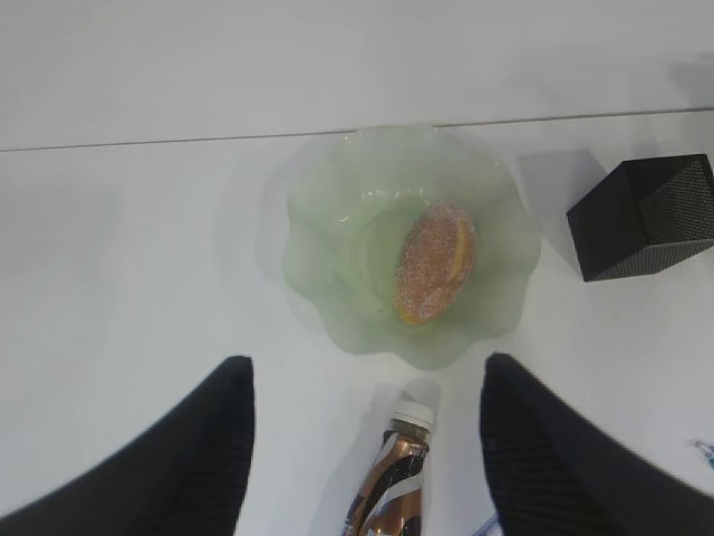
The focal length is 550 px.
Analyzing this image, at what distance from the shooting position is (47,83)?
0.552m

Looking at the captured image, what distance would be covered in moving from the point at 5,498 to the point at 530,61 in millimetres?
632

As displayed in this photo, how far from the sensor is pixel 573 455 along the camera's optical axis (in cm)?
8.0

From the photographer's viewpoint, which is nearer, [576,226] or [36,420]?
[36,420]

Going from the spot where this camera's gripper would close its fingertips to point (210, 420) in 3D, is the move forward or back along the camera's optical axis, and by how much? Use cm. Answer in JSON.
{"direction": "back", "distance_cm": 3.0}

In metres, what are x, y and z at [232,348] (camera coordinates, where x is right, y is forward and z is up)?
(-0.110, 0.480, -0.087)

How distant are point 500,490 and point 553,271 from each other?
44.4 cm

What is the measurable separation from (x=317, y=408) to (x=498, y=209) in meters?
0.236

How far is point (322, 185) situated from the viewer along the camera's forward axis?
0.489 meters

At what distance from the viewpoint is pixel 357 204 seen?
0.519m

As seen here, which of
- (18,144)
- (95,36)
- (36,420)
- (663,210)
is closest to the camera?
(36,420)

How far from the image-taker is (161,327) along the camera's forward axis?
48.3 cm

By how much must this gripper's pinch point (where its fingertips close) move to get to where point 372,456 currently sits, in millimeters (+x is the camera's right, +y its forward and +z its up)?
(9, 338, -141)

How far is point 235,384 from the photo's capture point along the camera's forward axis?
103 mm

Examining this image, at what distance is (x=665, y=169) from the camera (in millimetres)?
461

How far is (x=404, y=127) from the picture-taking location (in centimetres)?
49.7

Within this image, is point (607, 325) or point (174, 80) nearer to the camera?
point (607, 325)

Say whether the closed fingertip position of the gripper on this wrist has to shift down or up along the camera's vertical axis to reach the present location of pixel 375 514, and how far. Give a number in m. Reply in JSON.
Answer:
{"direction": "down", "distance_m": 0.159}

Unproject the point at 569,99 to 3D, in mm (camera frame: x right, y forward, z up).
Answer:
(223, 583, 157)

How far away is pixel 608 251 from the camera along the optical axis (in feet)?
1.544

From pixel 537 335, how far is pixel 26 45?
0.581 metres

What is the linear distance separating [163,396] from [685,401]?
1.490 feet

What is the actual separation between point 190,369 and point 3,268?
0.191m

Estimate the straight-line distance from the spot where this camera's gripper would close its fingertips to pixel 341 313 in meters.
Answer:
0.343

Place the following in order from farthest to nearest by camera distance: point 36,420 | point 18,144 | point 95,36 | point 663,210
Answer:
point 95,36 → point 18,144 → point 663,210 → point 36,420

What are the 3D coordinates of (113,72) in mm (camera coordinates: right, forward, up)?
(-248, 560, 179)

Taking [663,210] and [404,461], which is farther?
[663,210]
